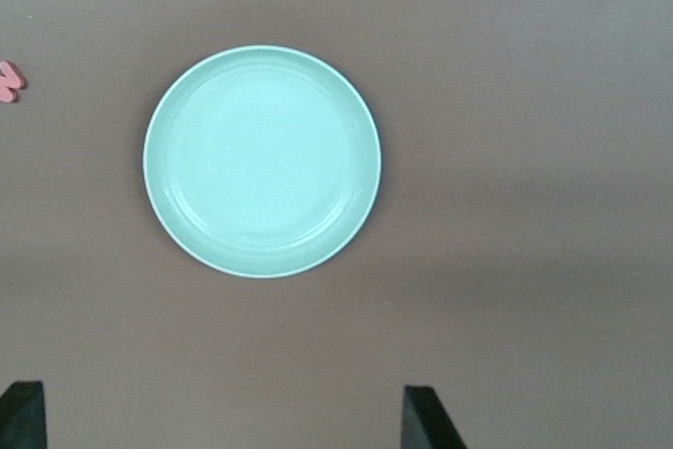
Prompt: The blue plate — how wide is it in reality? In cm, please.
Response: ~19.8 centimetres.

